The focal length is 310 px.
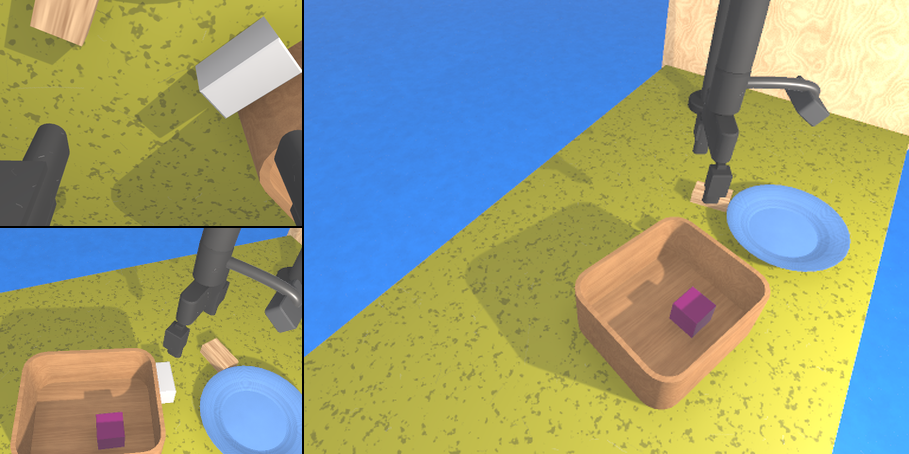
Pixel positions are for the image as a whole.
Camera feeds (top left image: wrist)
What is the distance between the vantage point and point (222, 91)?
212mm

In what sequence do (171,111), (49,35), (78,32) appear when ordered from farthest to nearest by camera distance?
(171,111) > (49,35) > (78,32)

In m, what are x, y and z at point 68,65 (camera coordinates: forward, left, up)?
(0.248, 0.066, 0.038)

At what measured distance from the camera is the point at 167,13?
8.67 inches

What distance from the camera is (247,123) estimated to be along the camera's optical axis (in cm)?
22.4

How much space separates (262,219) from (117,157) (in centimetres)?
18.9

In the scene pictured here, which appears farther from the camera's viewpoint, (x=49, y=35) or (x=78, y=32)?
(x=49, y=35)

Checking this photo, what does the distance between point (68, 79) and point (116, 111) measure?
0.048 meters

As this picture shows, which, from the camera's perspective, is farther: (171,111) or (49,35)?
(171,111)

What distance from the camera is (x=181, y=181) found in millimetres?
327

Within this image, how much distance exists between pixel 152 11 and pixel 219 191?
0.681 ft

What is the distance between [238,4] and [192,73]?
0.203ft

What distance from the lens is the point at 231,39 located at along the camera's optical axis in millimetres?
229

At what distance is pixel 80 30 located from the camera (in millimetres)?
207

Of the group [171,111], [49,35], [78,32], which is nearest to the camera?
[78,32]

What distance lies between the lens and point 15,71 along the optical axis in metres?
0.253

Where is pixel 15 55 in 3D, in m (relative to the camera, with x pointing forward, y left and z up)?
(0.244, 0.106, 0.045)

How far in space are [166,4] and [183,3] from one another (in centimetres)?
1.2

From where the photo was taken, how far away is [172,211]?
359 mm

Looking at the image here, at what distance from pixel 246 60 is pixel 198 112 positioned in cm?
8.3

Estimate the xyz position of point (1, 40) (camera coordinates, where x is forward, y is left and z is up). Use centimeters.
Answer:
(23.7, 11.4, 5.6)

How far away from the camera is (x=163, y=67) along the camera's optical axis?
0.808 ft
